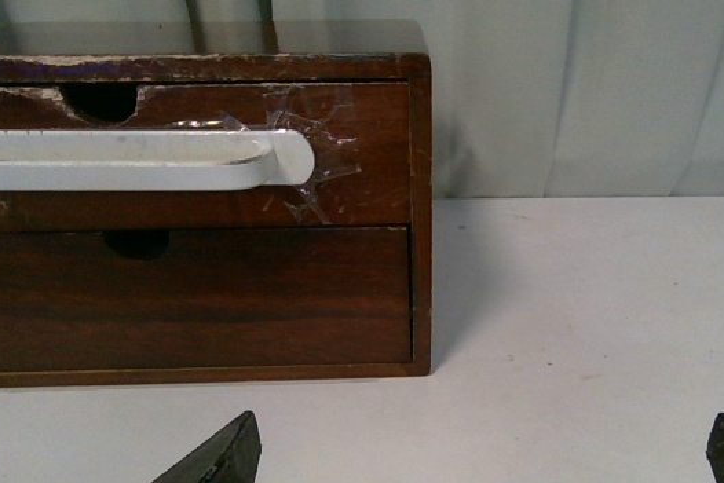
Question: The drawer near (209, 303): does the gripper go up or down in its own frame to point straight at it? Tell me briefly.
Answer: It's down.

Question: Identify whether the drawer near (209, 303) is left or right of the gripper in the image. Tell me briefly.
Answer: The drawer near (209, 303) is positioned to the gripper's left.

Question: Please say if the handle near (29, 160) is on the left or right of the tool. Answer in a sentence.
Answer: Relative to the gripper, the handle near (29, 160) is on the left.

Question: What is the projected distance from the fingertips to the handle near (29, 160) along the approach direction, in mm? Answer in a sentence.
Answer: Only counting the approach direction, the handle near (29, 160) is forward of the fingertip plane by 210 mm.

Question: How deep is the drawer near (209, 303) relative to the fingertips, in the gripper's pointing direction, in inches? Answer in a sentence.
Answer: The forward offset of the drawer near (209, 303) from the gripper's fingertips along the gripper's axis is 8.9 in.

